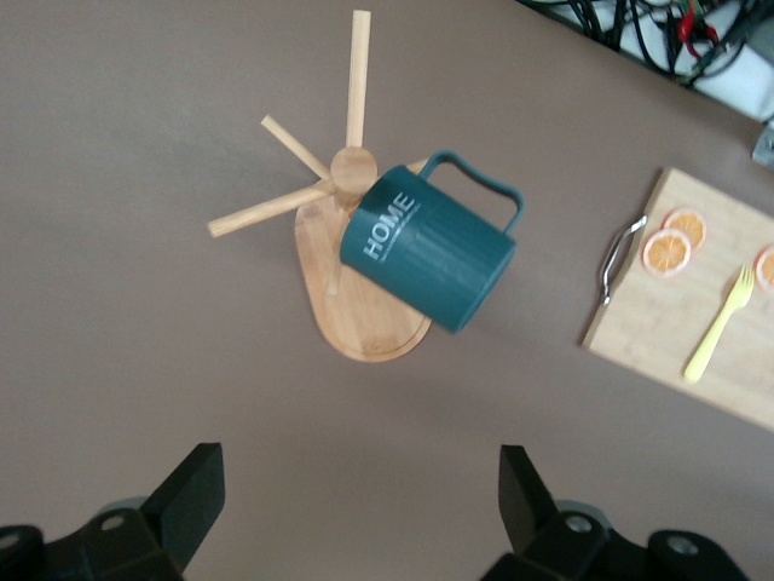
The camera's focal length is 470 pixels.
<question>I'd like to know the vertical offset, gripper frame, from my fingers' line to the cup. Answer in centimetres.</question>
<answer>Up 8.6 centimeters</answer>
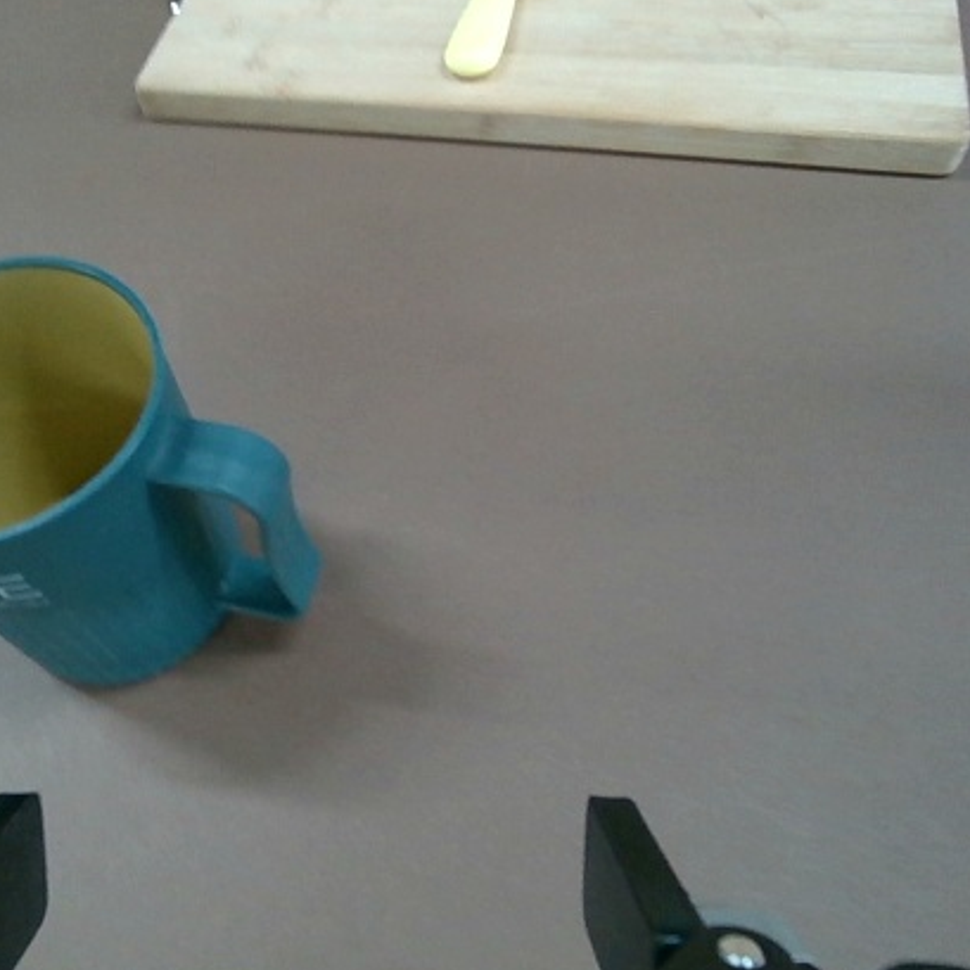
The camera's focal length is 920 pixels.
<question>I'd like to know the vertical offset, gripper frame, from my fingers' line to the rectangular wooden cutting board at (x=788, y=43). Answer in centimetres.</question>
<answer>Up 22.7 centimeters</answer>
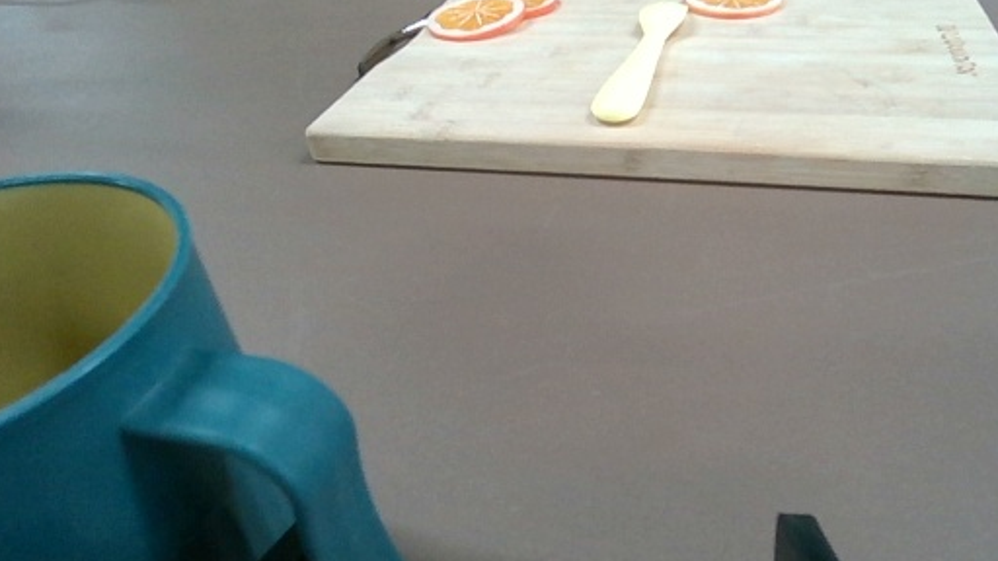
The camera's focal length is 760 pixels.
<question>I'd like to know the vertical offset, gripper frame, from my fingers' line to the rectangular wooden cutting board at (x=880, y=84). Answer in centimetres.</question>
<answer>Up 13.4 centimeters</answer>
